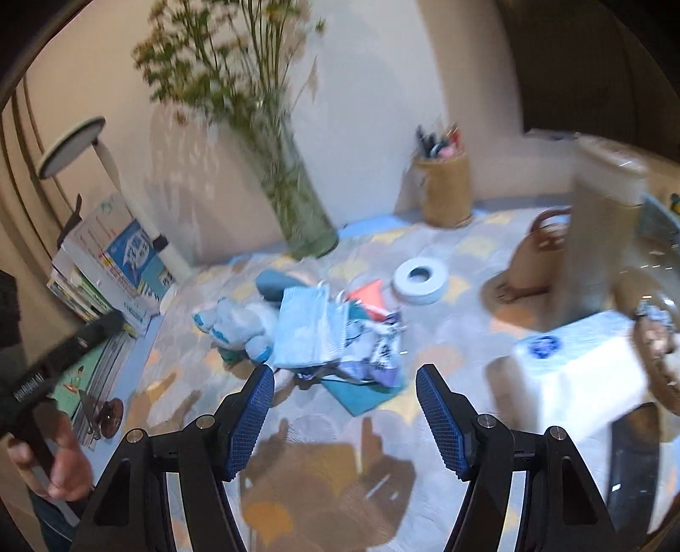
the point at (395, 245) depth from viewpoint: 39 centimetres
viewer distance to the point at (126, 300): 44 centimetres
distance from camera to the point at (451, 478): 17 centimetres
